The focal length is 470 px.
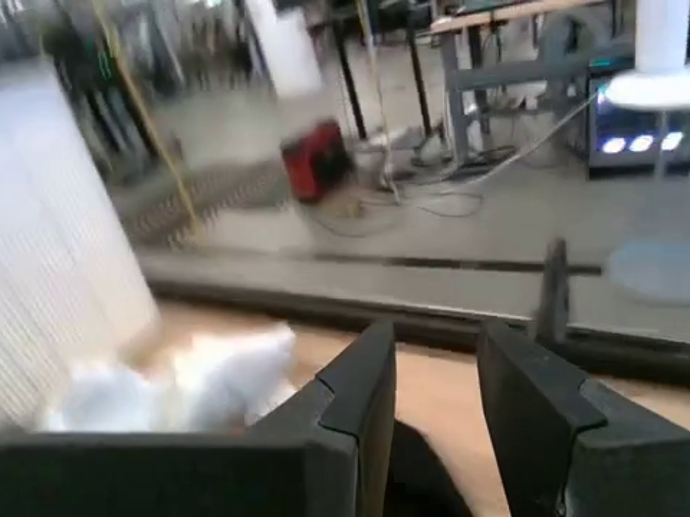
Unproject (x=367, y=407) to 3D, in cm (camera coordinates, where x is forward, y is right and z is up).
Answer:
(6.6, 0.3, -2.1)

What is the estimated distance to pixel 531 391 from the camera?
7.0 cm

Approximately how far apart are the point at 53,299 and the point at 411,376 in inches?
10.15

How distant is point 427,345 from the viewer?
306 millimetres

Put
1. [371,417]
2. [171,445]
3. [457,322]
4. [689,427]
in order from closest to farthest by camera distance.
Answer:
[171,445] → [371,417] → [689,427] → [457,322]

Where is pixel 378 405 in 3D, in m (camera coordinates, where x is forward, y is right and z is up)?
(0.074, 0.006, -0.023)

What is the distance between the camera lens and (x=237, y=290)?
15.97 inches

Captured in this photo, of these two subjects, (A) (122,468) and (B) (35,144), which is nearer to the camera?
(A) (122,468)

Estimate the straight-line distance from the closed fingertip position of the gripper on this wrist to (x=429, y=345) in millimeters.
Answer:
204

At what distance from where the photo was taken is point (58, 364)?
0.357 metres

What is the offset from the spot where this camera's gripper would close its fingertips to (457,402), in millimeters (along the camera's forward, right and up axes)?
(146, 42, -61)

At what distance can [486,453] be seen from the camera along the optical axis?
22.3 centimetres

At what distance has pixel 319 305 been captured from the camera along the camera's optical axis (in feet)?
1.181

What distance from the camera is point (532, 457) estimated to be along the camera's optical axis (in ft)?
0.228

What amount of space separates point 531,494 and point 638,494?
30 millimetres

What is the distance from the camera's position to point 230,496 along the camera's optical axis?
0.119 feet

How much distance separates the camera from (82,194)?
35.0 cm

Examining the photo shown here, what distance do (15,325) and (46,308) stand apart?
0.81 inches

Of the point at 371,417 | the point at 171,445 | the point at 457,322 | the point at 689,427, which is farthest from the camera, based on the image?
the point at 457,322

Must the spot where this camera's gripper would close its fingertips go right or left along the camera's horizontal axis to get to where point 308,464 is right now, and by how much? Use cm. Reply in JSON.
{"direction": "left", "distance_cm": 2.4}

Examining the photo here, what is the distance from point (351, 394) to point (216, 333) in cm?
32.6

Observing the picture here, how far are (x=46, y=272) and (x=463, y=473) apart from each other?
0.303m

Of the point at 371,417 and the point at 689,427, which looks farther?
the point at 689,427

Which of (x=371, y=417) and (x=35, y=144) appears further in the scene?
(x=35, y=144)

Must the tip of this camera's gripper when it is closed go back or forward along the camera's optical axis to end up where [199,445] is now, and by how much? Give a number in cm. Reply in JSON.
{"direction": "back", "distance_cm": 7.2}

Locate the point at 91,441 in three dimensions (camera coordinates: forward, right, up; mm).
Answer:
(37, -19, -14)

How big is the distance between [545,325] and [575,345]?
21 mm
